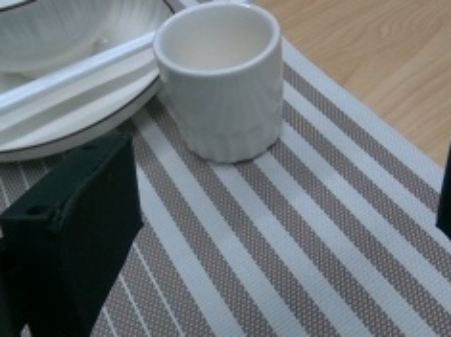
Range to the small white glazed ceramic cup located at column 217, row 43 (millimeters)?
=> 242 millimeters
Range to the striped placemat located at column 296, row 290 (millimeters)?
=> 196 millimeters
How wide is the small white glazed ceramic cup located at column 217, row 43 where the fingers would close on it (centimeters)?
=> 5.9 centimeters
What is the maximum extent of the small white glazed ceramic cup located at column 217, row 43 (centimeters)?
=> 8.9 centimeters
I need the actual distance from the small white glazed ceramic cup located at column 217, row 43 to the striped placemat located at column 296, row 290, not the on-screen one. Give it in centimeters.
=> 14.5 centimeters
